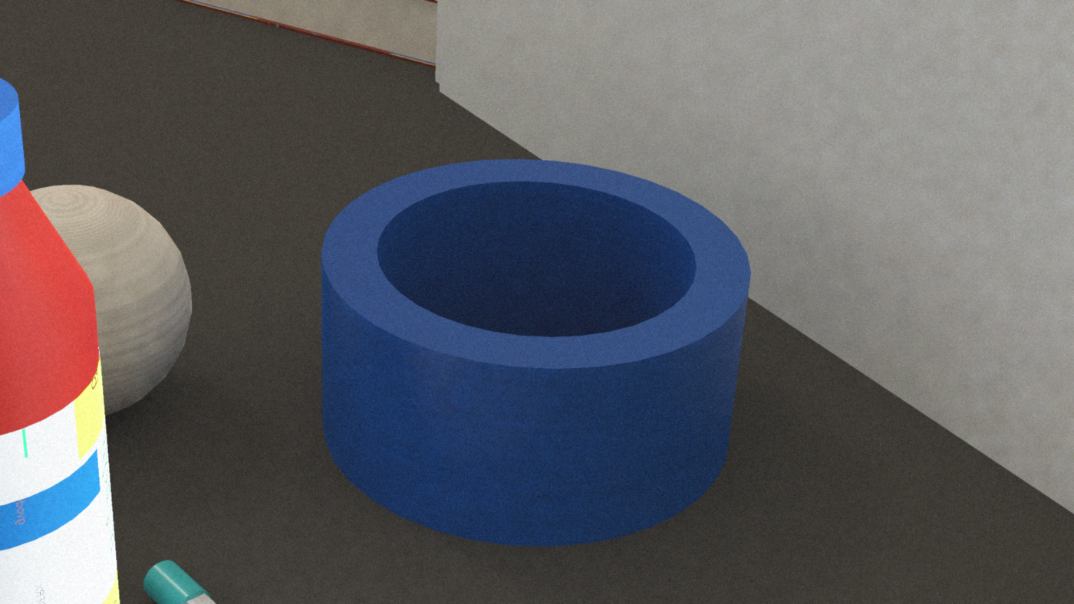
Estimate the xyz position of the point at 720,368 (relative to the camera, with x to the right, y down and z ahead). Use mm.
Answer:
(42, 15, 413)

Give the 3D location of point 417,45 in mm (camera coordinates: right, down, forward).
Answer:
(-43, -91, 644)

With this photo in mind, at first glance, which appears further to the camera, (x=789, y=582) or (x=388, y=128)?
(x=388, y=128)

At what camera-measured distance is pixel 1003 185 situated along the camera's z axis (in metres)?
0.424

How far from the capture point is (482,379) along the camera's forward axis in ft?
1.275

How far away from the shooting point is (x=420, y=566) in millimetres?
402

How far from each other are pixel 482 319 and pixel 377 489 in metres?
0.076

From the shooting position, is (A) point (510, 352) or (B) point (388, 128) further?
(B) point (388, 128)

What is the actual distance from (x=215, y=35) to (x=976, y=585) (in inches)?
14.47

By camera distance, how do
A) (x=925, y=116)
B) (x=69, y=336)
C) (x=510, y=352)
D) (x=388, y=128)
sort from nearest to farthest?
1. (x=69, y=336)
2. (x=510, y=352)
3. (x=925, y=116)
4. (x=388, y=128)

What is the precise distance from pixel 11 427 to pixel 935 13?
0.779 ft

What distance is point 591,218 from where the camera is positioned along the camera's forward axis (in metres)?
0.464

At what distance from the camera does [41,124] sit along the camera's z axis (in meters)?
0.585

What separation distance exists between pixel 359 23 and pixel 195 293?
18.4 centimetres

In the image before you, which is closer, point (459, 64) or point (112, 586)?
point (112, 586)

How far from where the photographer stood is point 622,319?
472 mm

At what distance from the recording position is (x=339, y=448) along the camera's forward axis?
1.406 feet

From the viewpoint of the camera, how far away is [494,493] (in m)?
0.403

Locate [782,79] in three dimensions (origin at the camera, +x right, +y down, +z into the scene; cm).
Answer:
(6.5, -5.9, 47.8)

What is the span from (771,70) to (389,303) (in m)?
0.137

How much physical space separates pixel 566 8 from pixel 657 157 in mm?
57

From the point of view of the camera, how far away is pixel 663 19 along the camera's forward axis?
51.3 centimetres

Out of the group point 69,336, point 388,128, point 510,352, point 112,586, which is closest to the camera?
point 69,336
